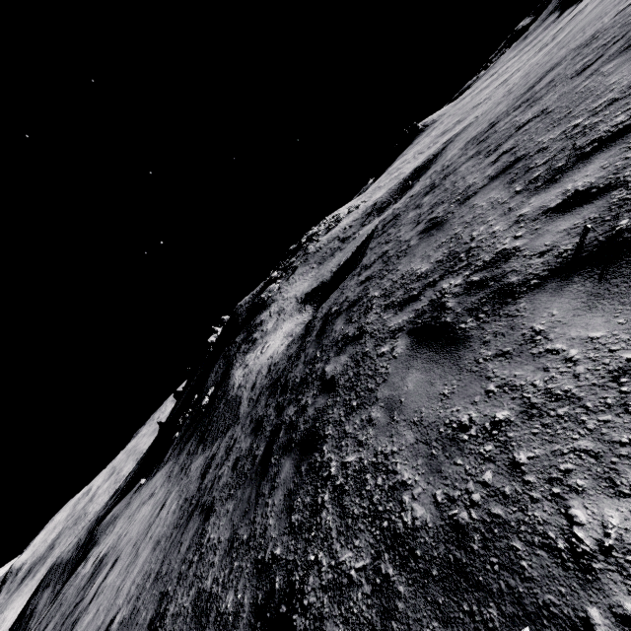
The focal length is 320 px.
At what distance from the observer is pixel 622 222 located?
2465 mm

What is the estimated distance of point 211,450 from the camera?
1292 cm

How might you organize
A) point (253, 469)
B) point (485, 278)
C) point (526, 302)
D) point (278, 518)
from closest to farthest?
point (526, 302)
point (485, 278)
point (278, 518)
point (253, 469)

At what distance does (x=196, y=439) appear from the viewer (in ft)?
60.6

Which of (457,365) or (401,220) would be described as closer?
(457,365)

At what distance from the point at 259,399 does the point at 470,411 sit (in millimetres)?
9386

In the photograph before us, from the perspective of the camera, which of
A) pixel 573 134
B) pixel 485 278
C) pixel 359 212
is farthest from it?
pixel 359 212

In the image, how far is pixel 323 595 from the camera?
8.06ft

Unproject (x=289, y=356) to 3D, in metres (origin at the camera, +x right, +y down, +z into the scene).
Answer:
(-0.95, 1.49, 11.51)

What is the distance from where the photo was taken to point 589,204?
2.97 metres

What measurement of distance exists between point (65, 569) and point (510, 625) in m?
77.5

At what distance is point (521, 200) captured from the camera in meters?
4.24

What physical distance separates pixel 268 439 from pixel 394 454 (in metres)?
4.51

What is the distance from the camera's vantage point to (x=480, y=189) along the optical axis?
6.03 metres

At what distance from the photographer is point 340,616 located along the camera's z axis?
86.2 inches

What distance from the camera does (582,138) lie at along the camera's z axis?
407cm

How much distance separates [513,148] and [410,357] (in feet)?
17.5

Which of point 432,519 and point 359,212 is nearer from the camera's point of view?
point 432,519

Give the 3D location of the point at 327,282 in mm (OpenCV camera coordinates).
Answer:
(873, -2341, 22359)

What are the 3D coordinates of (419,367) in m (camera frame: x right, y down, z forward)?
(1.12, 0.56, 3.38)

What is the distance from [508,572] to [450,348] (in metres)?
1.93

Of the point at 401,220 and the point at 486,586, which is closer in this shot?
the point at 486,586

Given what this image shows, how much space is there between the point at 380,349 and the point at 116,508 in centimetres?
4540
